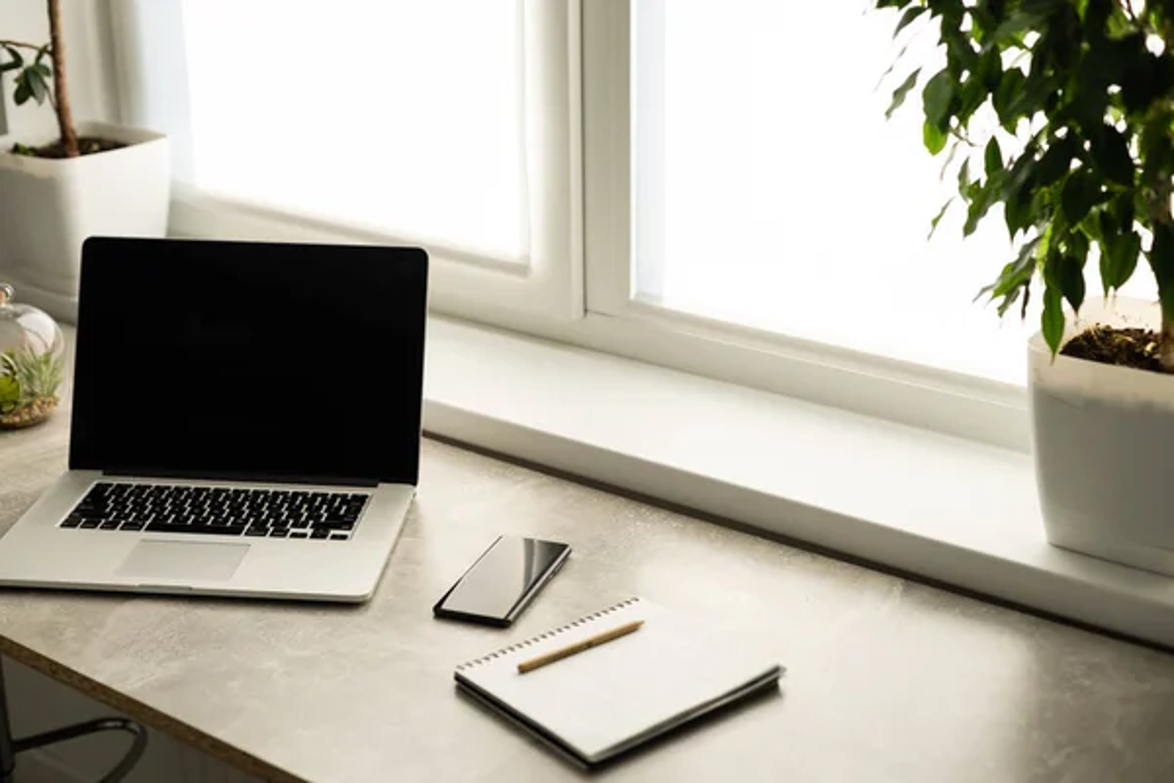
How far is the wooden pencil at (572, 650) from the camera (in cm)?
133.0
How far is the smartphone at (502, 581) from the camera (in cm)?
144.9
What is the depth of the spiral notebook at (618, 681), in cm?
128.0
